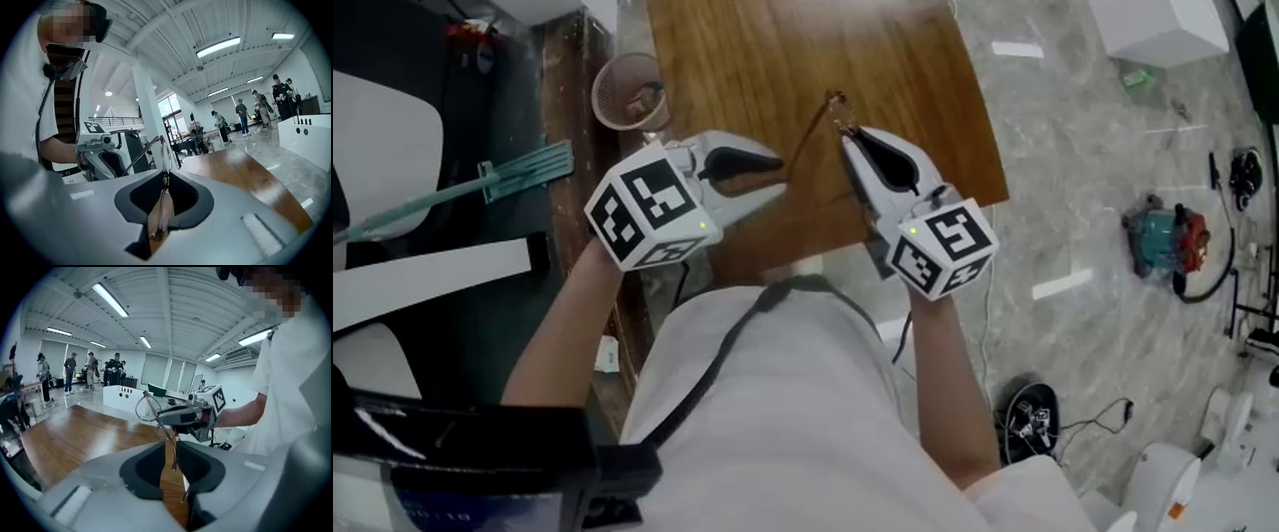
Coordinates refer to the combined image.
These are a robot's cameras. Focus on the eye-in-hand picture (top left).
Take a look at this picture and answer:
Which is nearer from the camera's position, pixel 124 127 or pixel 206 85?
pixel 206 85

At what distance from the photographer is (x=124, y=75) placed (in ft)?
11.79

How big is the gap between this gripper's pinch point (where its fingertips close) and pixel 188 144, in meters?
1.42

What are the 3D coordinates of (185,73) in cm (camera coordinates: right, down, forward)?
(64.7, -197.0, 230.1)

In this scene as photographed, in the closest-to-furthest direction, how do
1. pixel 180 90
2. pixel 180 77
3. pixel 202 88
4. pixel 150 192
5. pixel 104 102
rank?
pixel 150 192 < pixel 180 77 < pixel 180 90 < pixel 202 88 < pixel 104 102

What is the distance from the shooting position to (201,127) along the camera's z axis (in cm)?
279.2

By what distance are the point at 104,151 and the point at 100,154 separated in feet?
0.05

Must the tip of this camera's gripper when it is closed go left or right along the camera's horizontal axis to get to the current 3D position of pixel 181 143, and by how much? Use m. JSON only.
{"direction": "right", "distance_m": 0.301}

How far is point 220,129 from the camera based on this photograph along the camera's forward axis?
2.93 metres

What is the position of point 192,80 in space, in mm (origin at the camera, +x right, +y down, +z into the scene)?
(1025, -2049, 2732)

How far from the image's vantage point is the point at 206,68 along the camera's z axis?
6.175 feet

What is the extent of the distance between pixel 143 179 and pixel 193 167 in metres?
0.66

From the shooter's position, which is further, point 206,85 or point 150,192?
point 206,85

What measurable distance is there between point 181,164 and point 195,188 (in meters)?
1.72

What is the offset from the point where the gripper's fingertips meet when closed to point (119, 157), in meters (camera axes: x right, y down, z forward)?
(-0.112, 0.012, 0.066)

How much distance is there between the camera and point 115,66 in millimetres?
2767

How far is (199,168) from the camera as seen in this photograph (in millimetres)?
569

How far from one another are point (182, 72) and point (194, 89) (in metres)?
1.59

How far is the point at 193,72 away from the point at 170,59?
2.966 feet

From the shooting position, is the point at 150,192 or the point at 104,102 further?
the point at 104,102

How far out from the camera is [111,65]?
2.63 m

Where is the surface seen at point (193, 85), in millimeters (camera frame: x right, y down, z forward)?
(1226, -2077, 3141)

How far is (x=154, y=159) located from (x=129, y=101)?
23.850 feet

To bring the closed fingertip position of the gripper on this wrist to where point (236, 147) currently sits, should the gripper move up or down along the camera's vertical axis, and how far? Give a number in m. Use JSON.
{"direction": "down", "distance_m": 0.123}

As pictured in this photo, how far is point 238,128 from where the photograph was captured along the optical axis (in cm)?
384.0

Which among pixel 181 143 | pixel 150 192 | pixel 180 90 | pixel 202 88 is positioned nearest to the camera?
pixel 150 192

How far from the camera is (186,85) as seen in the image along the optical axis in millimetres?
3102
